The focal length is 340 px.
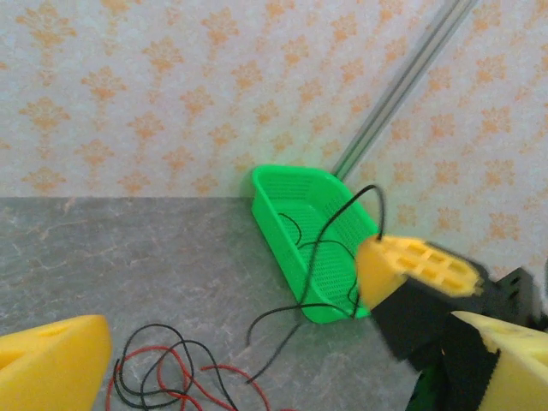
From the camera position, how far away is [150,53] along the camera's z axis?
47.9cm

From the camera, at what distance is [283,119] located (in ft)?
2.228

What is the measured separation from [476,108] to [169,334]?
25.82 inches

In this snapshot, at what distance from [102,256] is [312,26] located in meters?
0.506

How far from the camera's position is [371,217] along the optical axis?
81.3 centimetres

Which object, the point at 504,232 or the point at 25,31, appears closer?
the point at 25,31

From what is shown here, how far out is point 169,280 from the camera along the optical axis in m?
0.557

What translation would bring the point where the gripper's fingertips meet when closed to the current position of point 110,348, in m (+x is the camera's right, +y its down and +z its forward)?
(-0.047, 0.006, 0.001)

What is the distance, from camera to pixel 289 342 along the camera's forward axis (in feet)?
1.864

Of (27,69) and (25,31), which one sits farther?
(27,69)

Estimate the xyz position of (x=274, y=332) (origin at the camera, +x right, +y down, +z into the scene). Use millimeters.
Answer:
(8, 214, 570)

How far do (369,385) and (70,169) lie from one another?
2.046 feet

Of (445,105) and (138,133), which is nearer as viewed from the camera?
(138,133)

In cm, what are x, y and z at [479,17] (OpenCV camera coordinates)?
(38.0, -34.3, 60.7)

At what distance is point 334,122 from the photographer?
2.440 feet

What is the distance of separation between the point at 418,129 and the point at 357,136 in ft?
0.463

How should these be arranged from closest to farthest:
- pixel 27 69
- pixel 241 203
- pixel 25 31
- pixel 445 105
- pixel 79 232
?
pixel 25 31 → pixel 27 69 → pixel 79 232 → pixel 445 105 → pixel 241 203

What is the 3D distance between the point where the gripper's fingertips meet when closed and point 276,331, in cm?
51.2

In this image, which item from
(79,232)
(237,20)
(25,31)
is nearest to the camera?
(25,31)

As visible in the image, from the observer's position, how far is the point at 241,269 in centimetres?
63.9

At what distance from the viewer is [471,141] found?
24.57 inches

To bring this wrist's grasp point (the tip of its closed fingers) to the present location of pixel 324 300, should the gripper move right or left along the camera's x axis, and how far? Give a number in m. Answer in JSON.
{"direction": "right", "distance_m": 0.085}

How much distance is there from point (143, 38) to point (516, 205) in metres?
0.646

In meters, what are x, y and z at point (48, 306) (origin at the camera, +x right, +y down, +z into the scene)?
(-0.299, 0.135, 0.450)

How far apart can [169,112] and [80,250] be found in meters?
0.264

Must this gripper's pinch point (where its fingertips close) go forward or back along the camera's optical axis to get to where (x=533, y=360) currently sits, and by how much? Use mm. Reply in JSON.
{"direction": "back", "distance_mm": 29}

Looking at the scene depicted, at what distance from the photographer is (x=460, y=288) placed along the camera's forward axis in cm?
17.4
